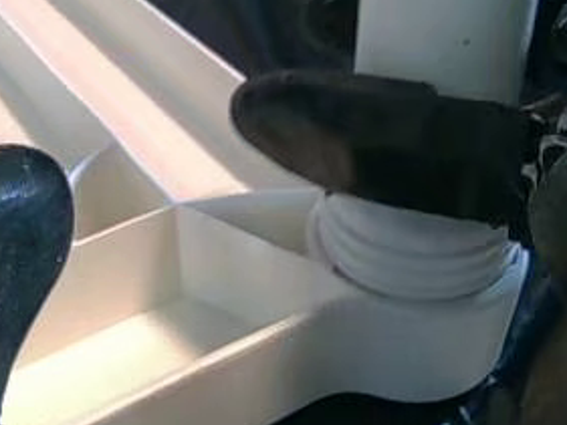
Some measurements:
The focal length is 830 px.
**Question:** Say the depth of the spot at pixel [319, 87]. In millimeters, please. Reply in plain English.
**Answer:** Judging by eye, the spot at pixel [319, 87] is 174 mm from the camera.

**Question:** Say the depth of the spot at pixel [154, 146]. In millimeters, please. Reply in plain English.
**Answer:** Judging by eye, the spot at pixel [154, 146] is 278 mm from the camera.

**Question:** Say the depth of the spot at pixel [305, 214]. In millimeters, please. Reply in plain English.
**Answer:** Judging by eye, the spot at pixel [305, 214] is 218 mm from the camera.

**Question:** Say the depth of the spot at pixel [360, 274]. In millimeters, please. Reply in plain English.
**Answer:** Judging by eye, the spot at pixel [360, 274] is 200 mm from the camera.

**Question:** Say the depth of the spot at pixel [344, 423]. In millimeters, please. Reply in plain English.
**Answer:** Judging by eye, the spot at pixel [344, 423] is 203 mm from the camera.

**Question:** Say the depth of the spot at pixel [356, 285]. In millimeters, please. Reply in plain English.
**Answer:** Judging by eye, the spot at pixel [356, 285] is 202 mm from the camera.

